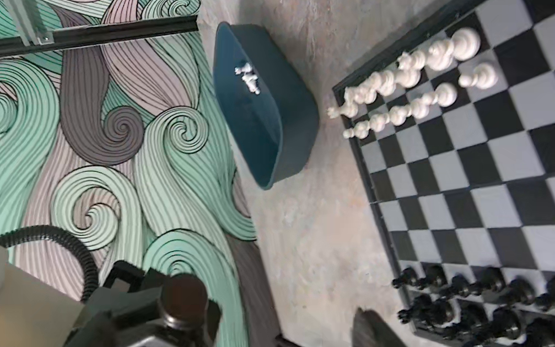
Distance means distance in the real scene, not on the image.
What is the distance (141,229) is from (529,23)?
2.517 ft

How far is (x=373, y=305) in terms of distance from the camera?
0.507 metres

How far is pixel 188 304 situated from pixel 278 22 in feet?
1.590

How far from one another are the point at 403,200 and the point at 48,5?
29.91 inches

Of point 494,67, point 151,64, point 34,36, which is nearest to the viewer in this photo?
point 494,67

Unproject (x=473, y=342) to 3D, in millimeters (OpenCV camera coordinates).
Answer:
(133, 107, 296)

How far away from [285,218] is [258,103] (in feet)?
0.643

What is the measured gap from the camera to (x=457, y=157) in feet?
1.017

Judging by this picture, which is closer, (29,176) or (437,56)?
(437,56)

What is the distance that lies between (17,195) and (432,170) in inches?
30.81

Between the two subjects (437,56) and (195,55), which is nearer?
(437,56)

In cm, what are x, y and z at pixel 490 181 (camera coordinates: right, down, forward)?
(15.0, 0.2, 29.1)

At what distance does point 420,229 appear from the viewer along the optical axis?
367 mm

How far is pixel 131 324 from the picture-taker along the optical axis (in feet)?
0.479

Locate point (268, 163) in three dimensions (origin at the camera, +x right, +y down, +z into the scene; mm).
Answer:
(-17, -18, 599)

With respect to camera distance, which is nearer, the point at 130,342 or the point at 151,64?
the point at 130,342

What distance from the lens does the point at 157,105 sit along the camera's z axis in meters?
0.872

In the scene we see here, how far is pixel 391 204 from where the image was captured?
39.4 centimetres

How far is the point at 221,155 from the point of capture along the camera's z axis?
3.010 feet

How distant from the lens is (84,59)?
2.679 ft

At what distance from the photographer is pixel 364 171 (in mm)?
414

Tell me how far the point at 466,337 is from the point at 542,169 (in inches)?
6.45

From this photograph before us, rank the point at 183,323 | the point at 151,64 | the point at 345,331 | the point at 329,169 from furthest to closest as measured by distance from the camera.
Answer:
the point at 151,64 → the point at 345,331 → the point at 329,169 → the point at 183,323
